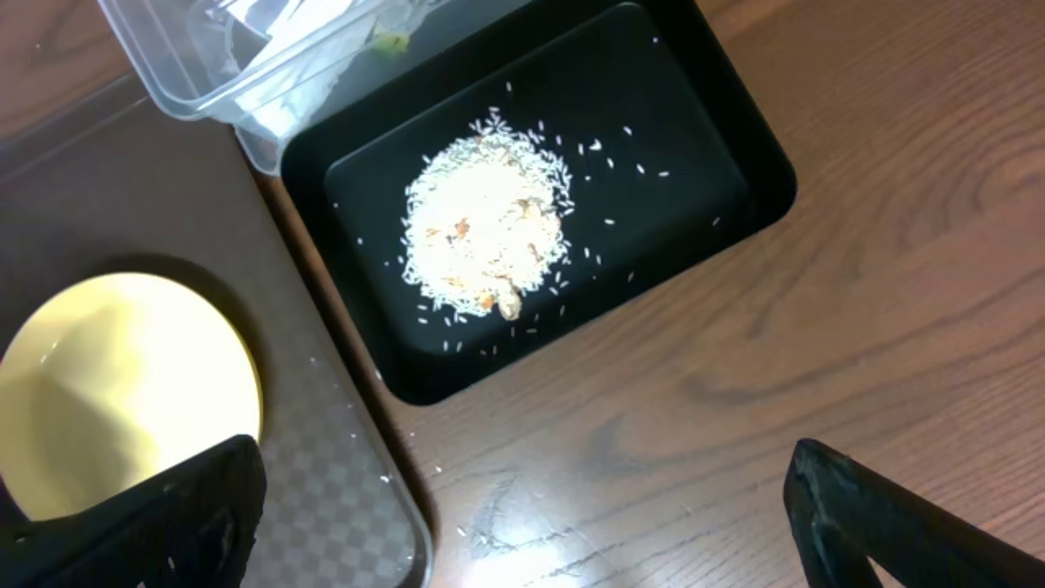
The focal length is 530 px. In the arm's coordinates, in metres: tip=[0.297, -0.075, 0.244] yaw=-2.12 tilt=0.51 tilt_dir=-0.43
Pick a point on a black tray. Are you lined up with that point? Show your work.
Black tray: at (611, 66)
Going straight down, the gripper lands at: (545, 375)
Offset right in the picture ~ 0.045 m
Offset up in the picture ~ 0.204 m
Picture right, in the arm's axes = (cos(yaw), sin(yaw)) = (cos(-2.12), sin(-2.12)) = (-0.522, -0.853)
Picture up, in the arm's axes = (-sin(yaw), cos(yaw)) = (0.853, -0.522)
Move = offset right * picture right + offset up * picture up = 0.045 * (-0.522, -0.853) + 0.204 * (0.853, -0.522) = (0.151, -0.145) m
Goal = tip + move = (0.297, -0.075) + (0.151, -0.145) = (0.448, -0.220) m
Length of the move = sqrt(0.151**2 + (-0.145)**2) = 0.209 m
Lined up (within 0.02 m)? 0.209 >= 0.02, so no
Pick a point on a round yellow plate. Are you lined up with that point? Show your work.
Round yellow plate: at (128, 378)
Going straight down, the gripper lands at: (545, 375)
Offset right in the picture ~ -0.288 m
Offset up in the picture ~ -0.005 m
Picture right, in the arm's axes = (cos(yaw), sin(yaw)) = (cos(-2.12), sin(-2.12)) = (-0.522, -0.853)
Picture up, in the arm's axes = (-sin(yaw), cos(yaw)) = (0.853, -0.522)
Move = offset right * picture right + offset up * picture up = -0.288 * (-0.522, -0.853) + (-0.005) * (0.853, -0.522) = (0.146, 0.248) m
Goal = tip + move = (0.297, -0.075) + (0.146, 0.248) = (0.443, 0.173) m
Length of the move = sqrt(0.146**2 + 0.248**2) = 0.288 m
Lined up (within 0.02 m)? 0.288 >= 0.02, so no
